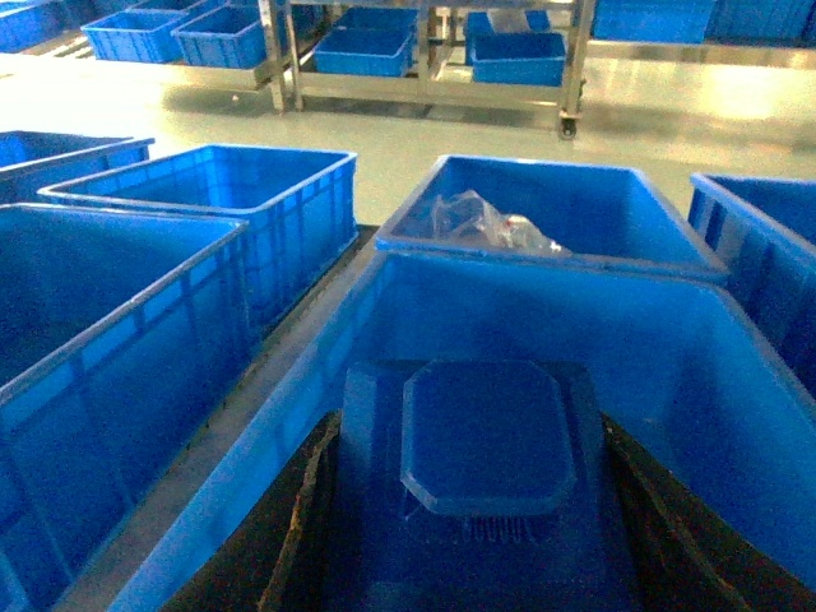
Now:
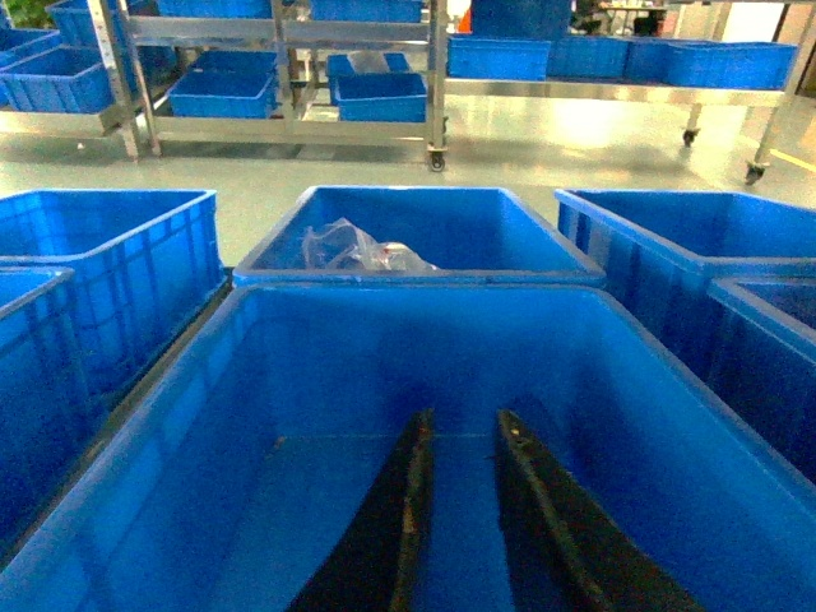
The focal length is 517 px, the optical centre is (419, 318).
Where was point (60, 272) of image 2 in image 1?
[239, 223]
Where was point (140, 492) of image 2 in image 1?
[308, 410]
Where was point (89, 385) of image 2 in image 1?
[251, 318]
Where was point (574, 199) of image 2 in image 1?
[711, 186]
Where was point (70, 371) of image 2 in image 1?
[240, 306]
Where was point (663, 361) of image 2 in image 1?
[771, 366]
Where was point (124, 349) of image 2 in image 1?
[276, 291]
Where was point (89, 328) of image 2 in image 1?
[253, 270]
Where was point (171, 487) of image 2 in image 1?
[325, 410]
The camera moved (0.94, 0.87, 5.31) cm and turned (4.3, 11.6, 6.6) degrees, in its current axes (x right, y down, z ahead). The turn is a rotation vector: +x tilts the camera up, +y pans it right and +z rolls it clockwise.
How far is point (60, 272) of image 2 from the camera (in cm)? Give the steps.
Match in image 1: (239, 223)
Lens distortion: small
With the camera's turn undone = (239, 223) rotated by (-4.3, -11.6, -6.6) degrees = (105, 285)
Parallax in x = 105 − 60 = 45 px
Pixels from centre = 105 − 419 = -314 px
Depth = (focal length × move right − pixels from centre × move ahead) / parallax = (517 × 0.94 − (-314) × 5.31) / 45 = (485.98 − (-1667.34)) / 45 = 2153.32 / 45 = 47.9 cm
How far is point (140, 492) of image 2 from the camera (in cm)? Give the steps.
Match in image 1: (308, 410)
Lens distortion: small
With the camera's turn undone = (308, 410) rotated by (-4.3, -11.6, -6.6) degrees = (204, 478)
Parallax in x = 204 − 140 = 64 px
Pixels from centre = 204 − 419 = -215 px
Depth = (focal length × move right − pixels from centre × move ahead) / parallax = (517 × 0.94 − (-215) × 5.31) / 64 = (485.98 − (-1141.65)) / 64 = 1627.63 / 64 = 25.4 cm
